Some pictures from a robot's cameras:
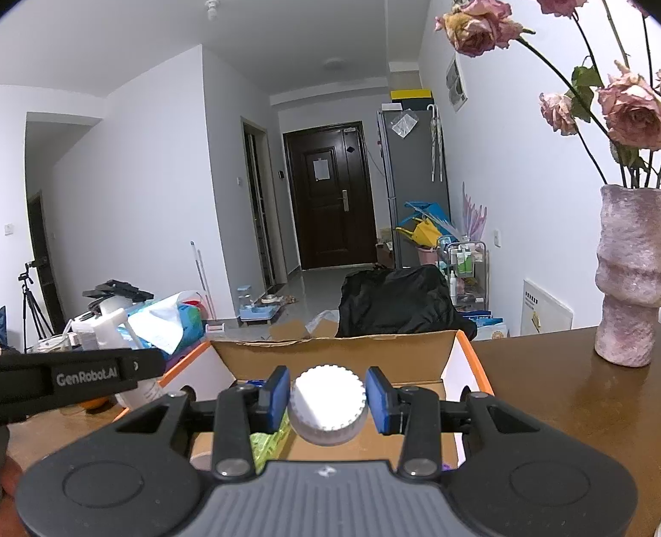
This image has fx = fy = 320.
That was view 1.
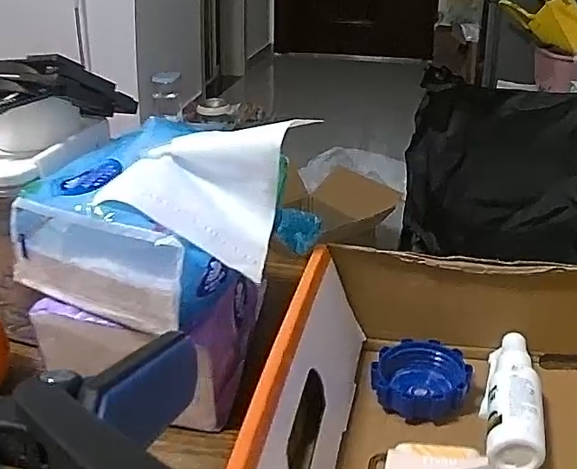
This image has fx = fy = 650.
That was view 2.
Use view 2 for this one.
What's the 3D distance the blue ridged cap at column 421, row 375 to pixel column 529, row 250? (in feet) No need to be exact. 4 feet
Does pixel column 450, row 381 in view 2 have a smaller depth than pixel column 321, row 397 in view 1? No
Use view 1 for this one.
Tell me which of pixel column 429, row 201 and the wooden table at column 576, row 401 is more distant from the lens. Pixel column 429, row 201
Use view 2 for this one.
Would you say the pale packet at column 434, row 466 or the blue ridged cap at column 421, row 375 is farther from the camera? The blue ridged cap
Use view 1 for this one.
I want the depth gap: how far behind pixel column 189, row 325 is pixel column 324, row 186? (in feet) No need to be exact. 14 feet
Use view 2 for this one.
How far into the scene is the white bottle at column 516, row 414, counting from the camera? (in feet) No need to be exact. 1 foot
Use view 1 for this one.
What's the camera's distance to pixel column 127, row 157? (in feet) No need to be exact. 8 feet
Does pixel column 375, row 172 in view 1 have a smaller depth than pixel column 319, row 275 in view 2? No
